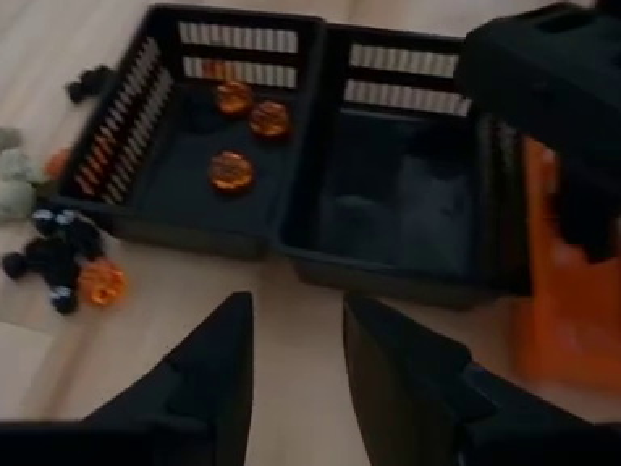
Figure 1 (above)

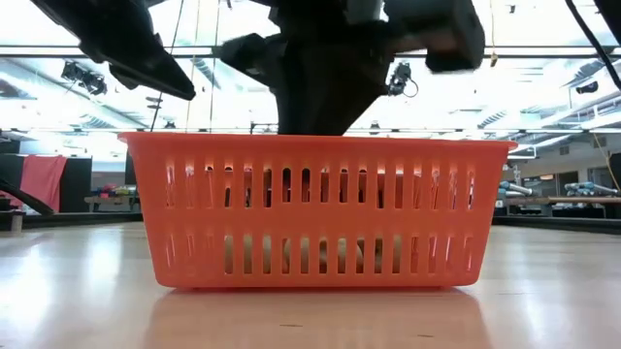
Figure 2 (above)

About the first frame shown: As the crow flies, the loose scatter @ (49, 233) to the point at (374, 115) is 0.211 meters.
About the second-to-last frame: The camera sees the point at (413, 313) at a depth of 0.269 meters.
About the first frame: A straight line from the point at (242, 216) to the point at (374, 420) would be 0.219 meters long.
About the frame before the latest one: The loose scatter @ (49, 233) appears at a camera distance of 0.285 meters.
